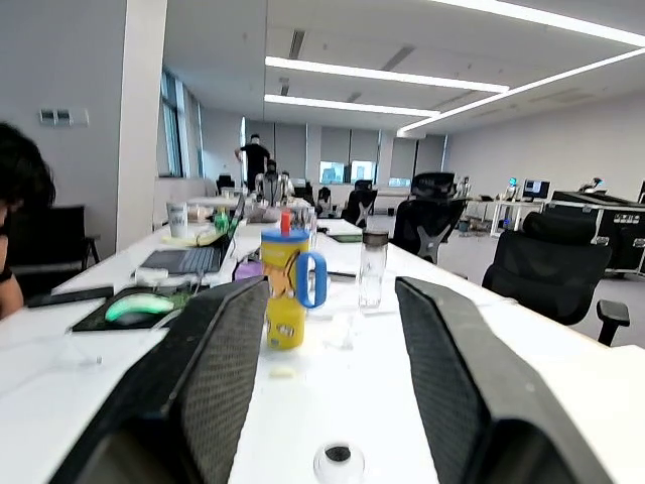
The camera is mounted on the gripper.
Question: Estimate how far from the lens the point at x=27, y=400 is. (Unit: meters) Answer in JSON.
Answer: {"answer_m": 0.390}

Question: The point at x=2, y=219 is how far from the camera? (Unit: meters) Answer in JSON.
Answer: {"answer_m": 0.655}

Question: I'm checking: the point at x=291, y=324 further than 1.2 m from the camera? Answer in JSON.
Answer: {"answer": false}

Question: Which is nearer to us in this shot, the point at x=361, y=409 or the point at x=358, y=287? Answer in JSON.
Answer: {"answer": "point at x=361, y=409"}

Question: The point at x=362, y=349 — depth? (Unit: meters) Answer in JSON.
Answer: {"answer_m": 0.550}

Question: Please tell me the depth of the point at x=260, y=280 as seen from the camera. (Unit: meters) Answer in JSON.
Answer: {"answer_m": 0.093}

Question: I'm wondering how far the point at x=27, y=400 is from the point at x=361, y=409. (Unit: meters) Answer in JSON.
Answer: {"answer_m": 0.434}

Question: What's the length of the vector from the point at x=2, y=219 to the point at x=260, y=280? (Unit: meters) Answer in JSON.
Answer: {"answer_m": 0.896}

